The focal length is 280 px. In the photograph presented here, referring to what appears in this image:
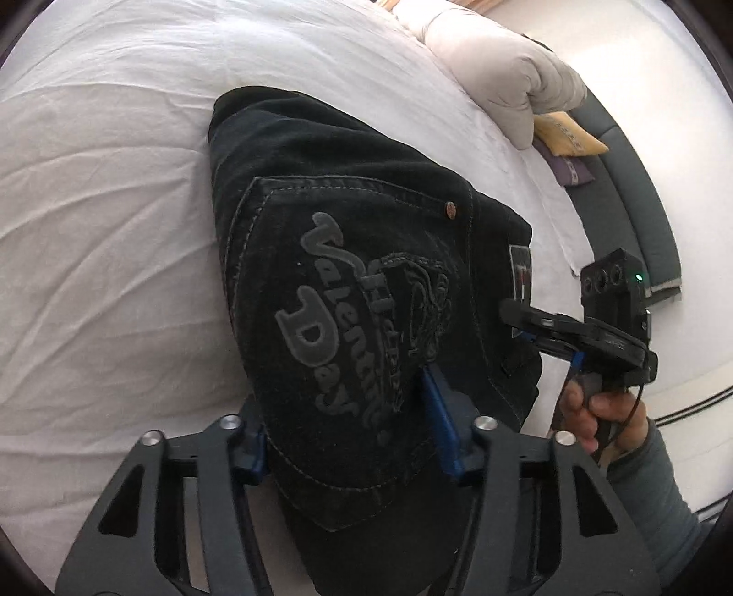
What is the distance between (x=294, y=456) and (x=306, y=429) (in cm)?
1.1

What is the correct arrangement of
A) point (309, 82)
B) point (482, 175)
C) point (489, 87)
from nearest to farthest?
point (309, 82) < point (482, 175) < point (489, 87)

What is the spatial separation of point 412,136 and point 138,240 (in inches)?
11.72

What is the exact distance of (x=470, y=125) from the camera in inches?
20.73

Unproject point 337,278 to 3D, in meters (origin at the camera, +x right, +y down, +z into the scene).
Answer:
(-0.007, -0.007, 0.094)

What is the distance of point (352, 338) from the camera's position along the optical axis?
3.72 inches

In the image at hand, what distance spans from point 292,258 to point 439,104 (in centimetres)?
52.9

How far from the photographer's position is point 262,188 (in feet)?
0.297

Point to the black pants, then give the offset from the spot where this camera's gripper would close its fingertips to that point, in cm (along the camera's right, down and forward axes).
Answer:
(347,256), offset (-0.4, -5.0, -3.3)

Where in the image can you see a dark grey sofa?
(642,201)

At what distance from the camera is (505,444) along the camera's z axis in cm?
6.3

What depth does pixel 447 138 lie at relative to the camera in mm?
371

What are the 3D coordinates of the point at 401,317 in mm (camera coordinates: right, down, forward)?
(16, 7, 111)

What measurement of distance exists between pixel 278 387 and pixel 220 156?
0.105m

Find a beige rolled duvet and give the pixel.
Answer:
(504, 68)

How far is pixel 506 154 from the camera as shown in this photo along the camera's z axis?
70.2 cm

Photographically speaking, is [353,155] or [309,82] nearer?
[353,155]

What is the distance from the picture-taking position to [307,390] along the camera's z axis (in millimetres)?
87

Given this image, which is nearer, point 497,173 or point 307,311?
point 307,311

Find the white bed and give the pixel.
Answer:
(101, 256)

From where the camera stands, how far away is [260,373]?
82 millimetres
